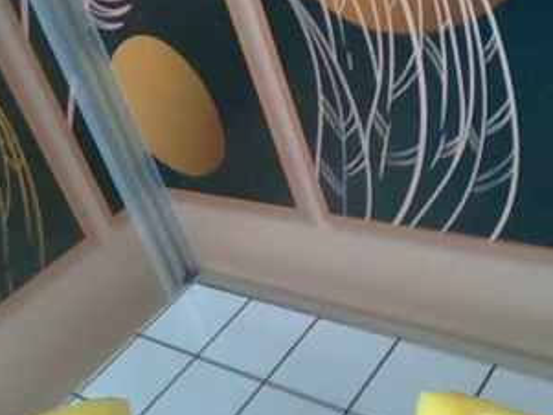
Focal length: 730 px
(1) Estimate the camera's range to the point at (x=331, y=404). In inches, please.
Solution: Maybe 26.9 in.
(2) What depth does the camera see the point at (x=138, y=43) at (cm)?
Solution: The point at (x=138, y=43) sits about 77.7 cm away.
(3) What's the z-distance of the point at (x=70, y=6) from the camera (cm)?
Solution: I'd say 79.4 cm.
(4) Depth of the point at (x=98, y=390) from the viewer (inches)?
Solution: Somewhere near 31.6 in.
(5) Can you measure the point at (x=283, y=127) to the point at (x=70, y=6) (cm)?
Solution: They're about 29.0 cm apart.
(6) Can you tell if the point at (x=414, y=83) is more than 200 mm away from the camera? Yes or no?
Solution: yes
